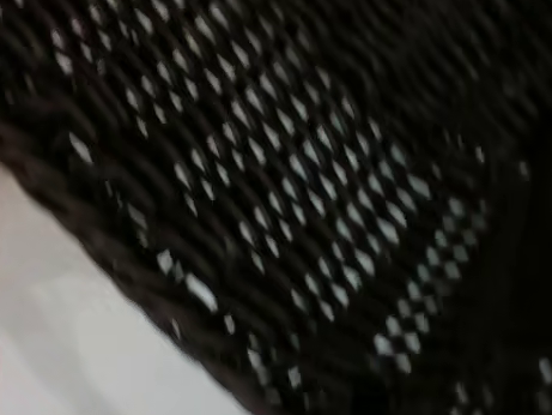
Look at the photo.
Question: From the camera's point of view, which is nearer: the point at (x=418, y=66) or the point at (x=91, y=336)?
[A] the point at (x=91, y=336)
[B] the point at (x=418, y=66)
Answer: B

Question: From the camera's point of view, which is nearer: the point at (x=436, y=98) or the point at (x=224, y=408)?
[A] the point at (x=436, y=98)
[B] the point at (x=224, y=408)
Answer: A

Question: From the camera's point of view, which is nearer: the point at (x=165, y=358) or the point at (x=549, y=40)?
[A] the point at (x=549, y=40)
[B] the point at (x=165, y=358)
Answer: A

Question: So how far away from us is the point at (x=478, y=148) in this picture?
[A] 228 millimeters
[B] 110 millimeters
Answer: A

